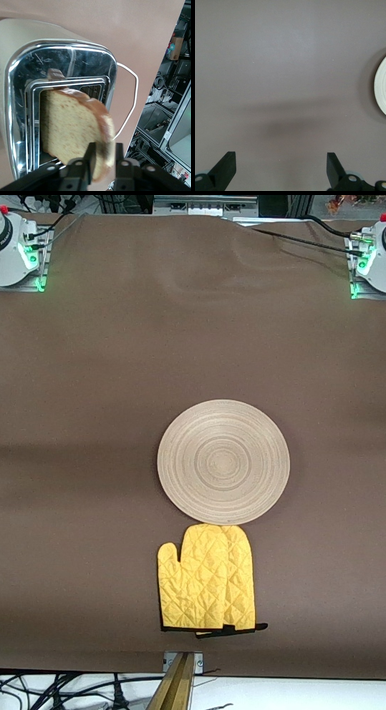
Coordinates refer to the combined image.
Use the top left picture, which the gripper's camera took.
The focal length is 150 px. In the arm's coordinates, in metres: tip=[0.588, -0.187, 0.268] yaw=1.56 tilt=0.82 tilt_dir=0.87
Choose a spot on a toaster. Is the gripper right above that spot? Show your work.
Toaster: at (12, 79)
Spot straight below the gripper: (106, 152)
Error right in the picture ≈ -0.049 m
Error up in the picture ≈ 0.068 m
Picture right, in the arm's axes = (cos(yaw), sin(yaw)) = (cos(1.56), sin(1.56)) = (0.011, 1.000)
Picture up, in the arm's axes = (-sin(yaw), cos(yaw)) = (-1.000, 0.011)
Move = error right × picture right + error up × picture up = -0.049 × (0.011, 1.000) + 0.068 × (-1.000, 0.011) = (-0.069, -0.048) m
New position = tip + move = (0.588, -0.187) + (-0.069, -0.048) = (0.519, -0.235) m
Distance to move = √((-0.069)² + (-0.048)²) = 0.084 m
Lined up (within 0.02 m)? 0.084 ≥ 0.02, so no
